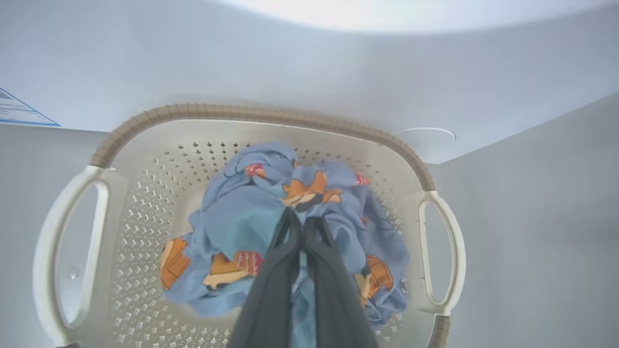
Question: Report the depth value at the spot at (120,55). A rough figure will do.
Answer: About 6 inches

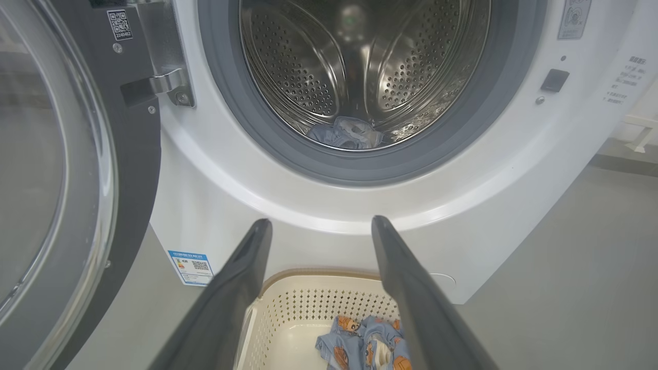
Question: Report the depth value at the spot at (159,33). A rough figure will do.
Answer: About 9 inches

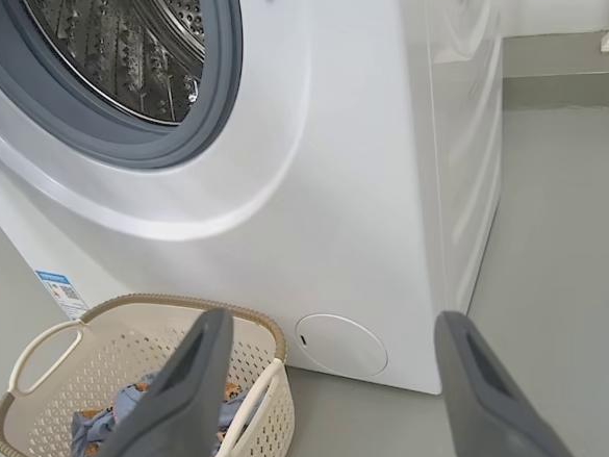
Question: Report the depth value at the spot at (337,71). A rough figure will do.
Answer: About 14 inches

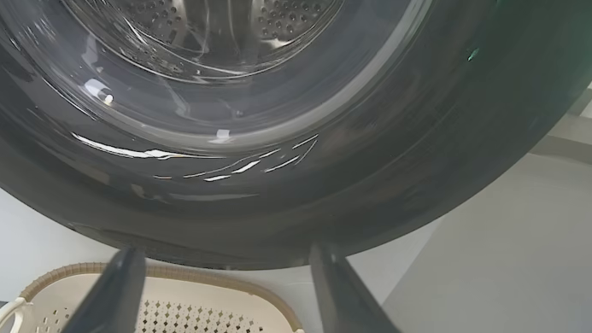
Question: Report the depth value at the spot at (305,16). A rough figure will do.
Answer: About 14 inches

